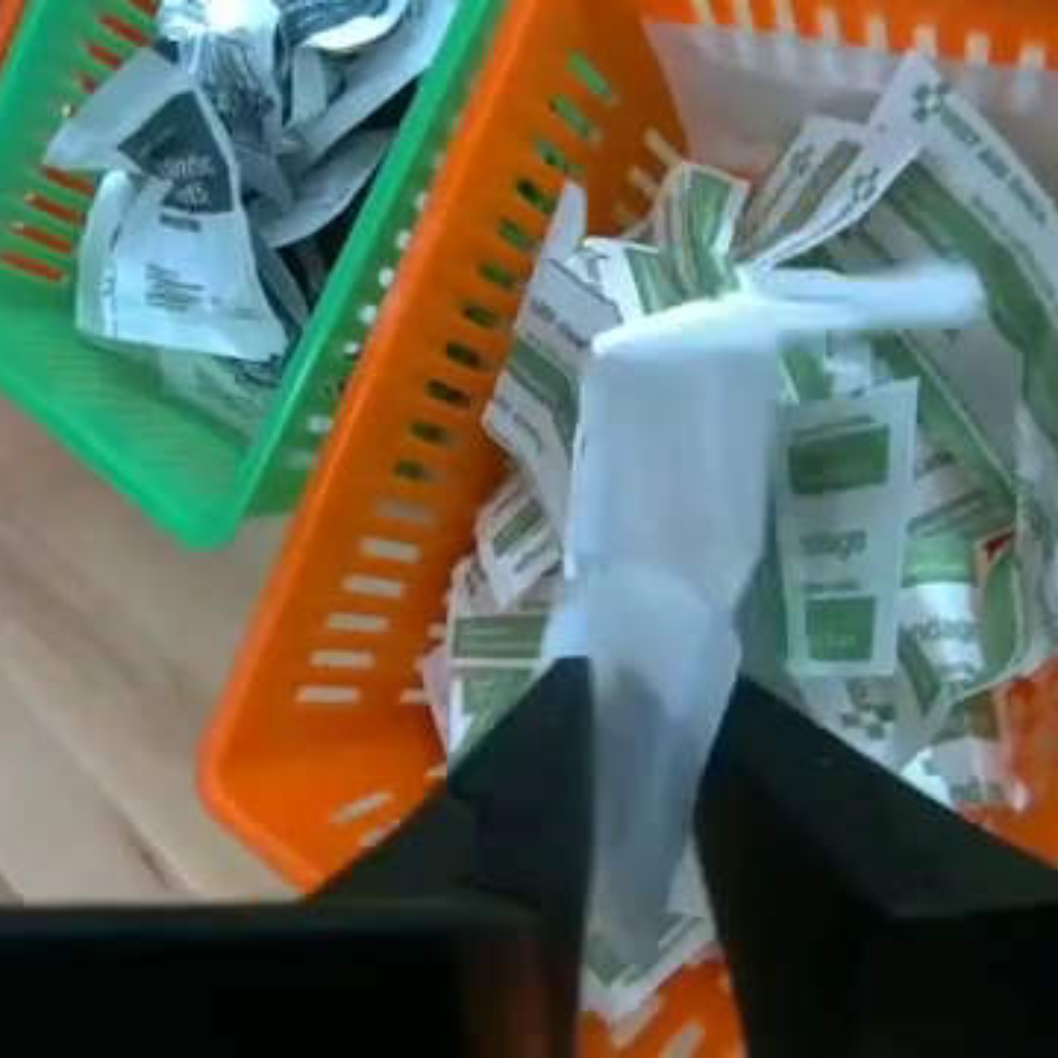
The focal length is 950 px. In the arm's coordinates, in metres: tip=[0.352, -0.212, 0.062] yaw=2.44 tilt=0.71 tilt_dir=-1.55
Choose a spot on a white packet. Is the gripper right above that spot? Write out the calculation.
White packet: pixel (671, 545)
Where the gripper would land: (652, 689)
Error right in the picture ~ 0.006 m
Error up in the picture ~ 0.015 m
Picture right, in the arm's axes = (cos(yaw), sin(yaw)) = (cos(2.44), sin(2.44)) = (-0.764, 0.645)
Picture up, in the arm's axes = (-sin(yaw), cos(yaw)) = (-0.645, -0.764)
Move = error right * picture right + error up * picture up = 0.006 * (-0.764, 0.645) + 0.015 * (-0.645, -0.764) = (-0.014, -0.008) m
Goal = tip + move = (0.352, -0.212) + (-0.014, -0.008) = (0.338, -0.220) m
Distance to move = sqrt((-0.014)**2 + (-0.008)**2) = 0.016 m
Lined up (within 0.02 m)? 0.016 < 0.02, so yes
